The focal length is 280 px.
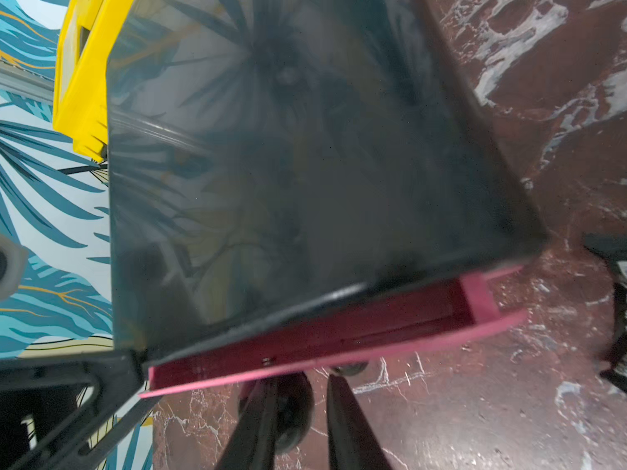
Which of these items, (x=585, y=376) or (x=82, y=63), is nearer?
(x=585, y=376)

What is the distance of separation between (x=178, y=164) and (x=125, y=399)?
89 mm

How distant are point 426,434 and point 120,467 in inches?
22.66

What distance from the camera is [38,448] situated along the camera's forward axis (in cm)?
8.8

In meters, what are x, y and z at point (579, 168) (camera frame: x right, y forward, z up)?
(0.164, 0.181, 0.039)

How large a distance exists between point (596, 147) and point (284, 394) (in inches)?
8.77

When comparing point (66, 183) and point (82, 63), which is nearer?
point (82, 63)

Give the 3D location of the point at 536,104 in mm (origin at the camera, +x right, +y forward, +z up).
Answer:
(151, 196, 83)

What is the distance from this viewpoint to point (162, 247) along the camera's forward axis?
119mm

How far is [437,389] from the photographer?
8.60 inches

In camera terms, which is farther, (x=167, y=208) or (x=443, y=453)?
(x=443, y=453)

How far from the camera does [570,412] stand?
0.18 m

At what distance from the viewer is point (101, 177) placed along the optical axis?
0.56 meters

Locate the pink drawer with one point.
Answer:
[340, 329]

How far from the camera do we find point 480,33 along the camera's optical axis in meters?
0.22

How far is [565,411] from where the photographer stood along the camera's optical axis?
6.97 inches

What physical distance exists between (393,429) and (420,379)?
0.158 feet

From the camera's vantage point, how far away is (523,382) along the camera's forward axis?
0.19 m
